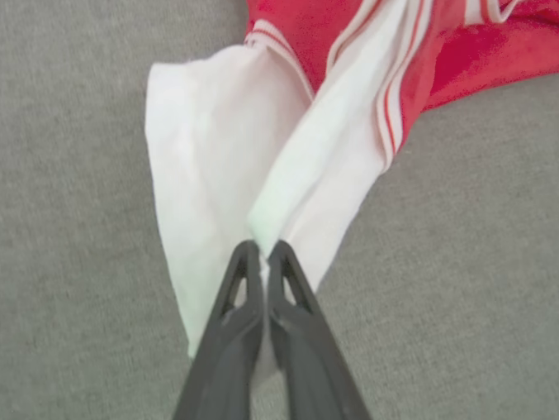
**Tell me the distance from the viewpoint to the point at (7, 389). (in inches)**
6.1

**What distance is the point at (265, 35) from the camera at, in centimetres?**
17.0

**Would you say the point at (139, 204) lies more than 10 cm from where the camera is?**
yes

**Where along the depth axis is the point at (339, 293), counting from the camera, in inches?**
7.3

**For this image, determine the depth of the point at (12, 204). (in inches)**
6.6

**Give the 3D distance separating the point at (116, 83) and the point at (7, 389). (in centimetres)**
13.7

